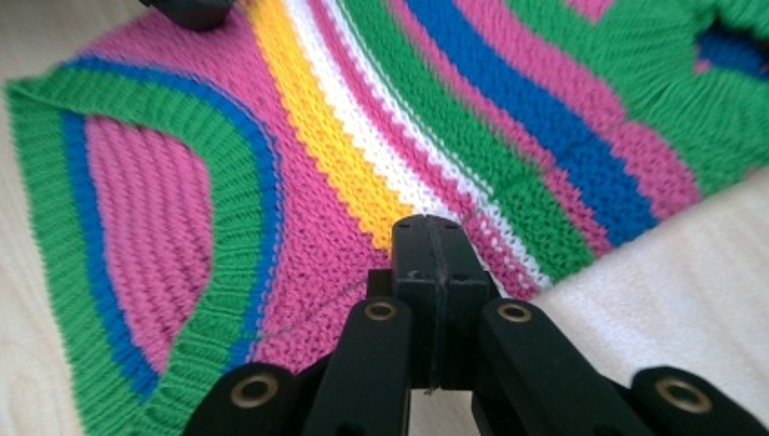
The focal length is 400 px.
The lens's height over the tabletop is eleven centimetres.
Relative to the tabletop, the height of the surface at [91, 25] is zero centimetres.
